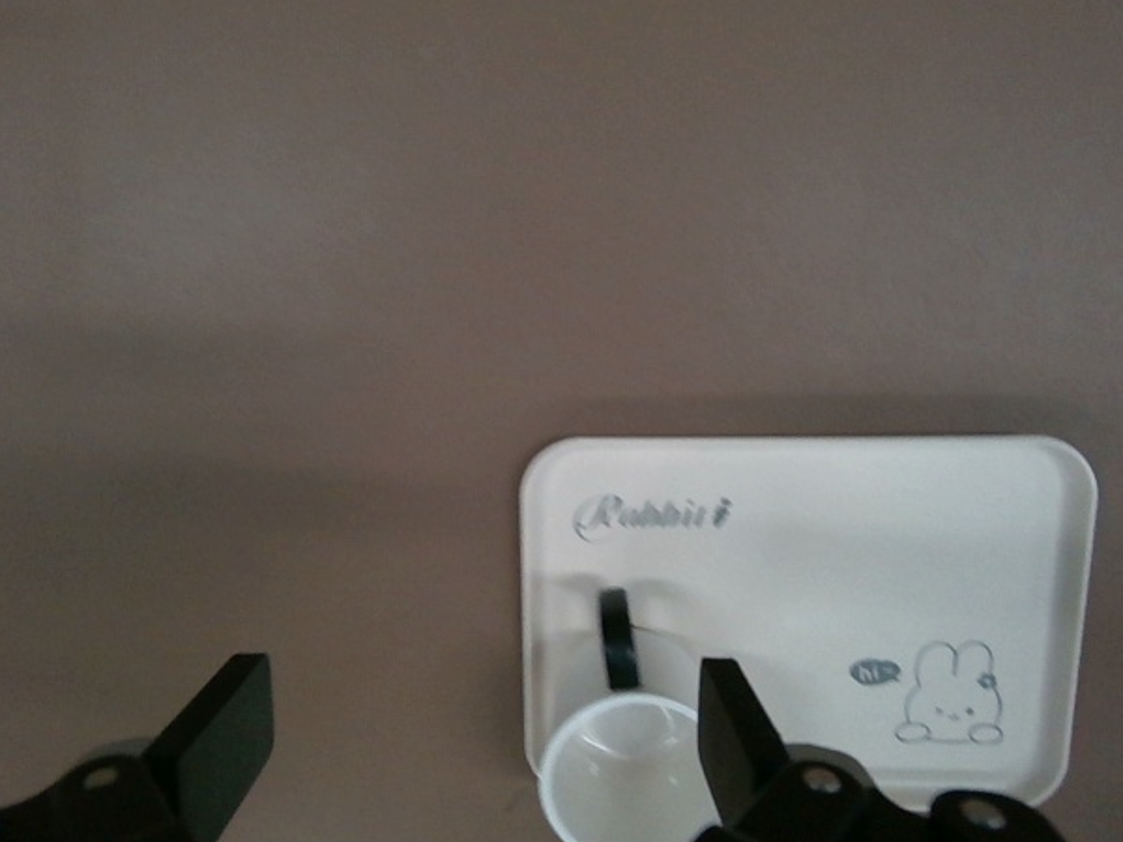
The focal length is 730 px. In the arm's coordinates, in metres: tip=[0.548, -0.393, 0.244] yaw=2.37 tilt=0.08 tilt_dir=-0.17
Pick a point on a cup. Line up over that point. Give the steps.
Cup: pixel (626, 798)
Spot straight below the gripper: (541, 474)
Offset right in the picture ≈ 0.044 m
Offset up in the picture ≈ -0.170 m
Picture right, in the arm's axes = (cos(yaw), sin(yaw)) = (cos(2.37), sin(2.37)) = (-0.717, 0.697)
Picture up, in the arm's axes = (-sin(yaw), cos(yaw)) = (-0.697, -0.717)
Move = offset right × picture right + offset up × picture up = 0.044 × (-0.717, 0.697) + (-0.170) × (-0.697, -0.717) = (0.087, 0.153) m
Target = tip + move = (0.548, -0.393) + (0.087, 0.153) = (0.635, -0.240) m
Length of the move = √(0.087² + 0.153²) = 0.176 m
Lined up before the move (within 0.02 m)? 0.176 ≥ 0.02, so no
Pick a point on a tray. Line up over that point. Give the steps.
Tray: pixel (891, 582)
Spot straight below the gripper: (541, 474)
Offset right in the picture ≈ 0.195 m
Offset up in the picture ≈ -0.066 m
Picture right, in the arm's axes = (cos(yaw), sin(yaw)) = (cos(2.37), sin(2.37)) = (-0.717, 0.697)
Picture up, in the arm's axes = (-sin(yaw), cos(yaw)) = (-0.697, -0.717)
Move = offset right × picture right + offset up × picture up = 0.195 × (-0.717, 0.697) + (-0.066) × (-0.697, -0.717) = (-0.094, 0.183) m
Target = tip + move = (0.548, -0.393) + (-0.094, 0.183) = (0.454, -0.210) m
Length of the move = √((-0.094)² + 0.183²) = 0.206 m
Lined up before the move (within 0.02 m)? 0.206 ≥ 0.02, so no
